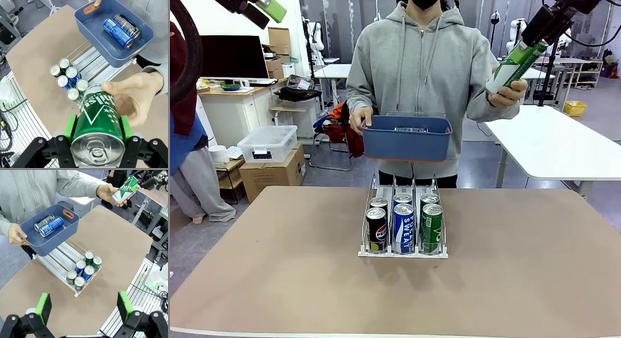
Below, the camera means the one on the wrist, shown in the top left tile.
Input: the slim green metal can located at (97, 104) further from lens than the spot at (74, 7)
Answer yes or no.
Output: No.
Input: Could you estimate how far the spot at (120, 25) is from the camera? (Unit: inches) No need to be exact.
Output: 18 in.
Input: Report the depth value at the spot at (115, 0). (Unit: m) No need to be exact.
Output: 0.47 m.
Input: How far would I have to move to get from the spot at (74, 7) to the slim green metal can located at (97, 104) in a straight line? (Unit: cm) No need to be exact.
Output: 222 cm.
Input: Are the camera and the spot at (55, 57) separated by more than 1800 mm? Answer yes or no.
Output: No.
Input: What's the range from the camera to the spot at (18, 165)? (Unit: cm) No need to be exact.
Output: 7 cm.
